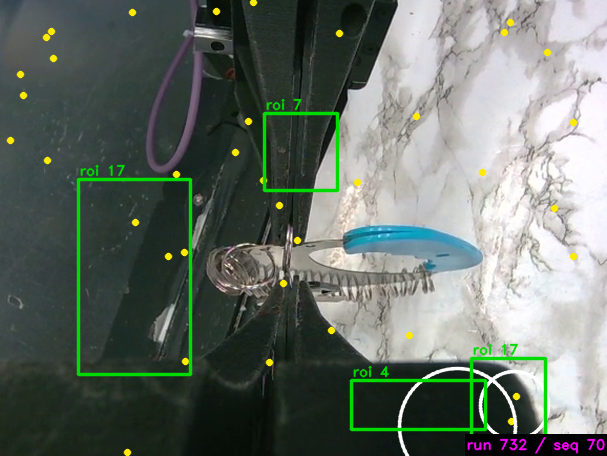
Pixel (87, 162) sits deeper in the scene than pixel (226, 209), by 63 mm.
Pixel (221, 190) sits 419 mm from the camera.
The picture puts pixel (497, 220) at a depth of 340 mm.
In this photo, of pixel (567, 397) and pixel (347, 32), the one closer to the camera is pixel (347, 32).
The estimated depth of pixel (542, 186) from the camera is 337 mm.
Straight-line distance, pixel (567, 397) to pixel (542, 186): 165 mm.
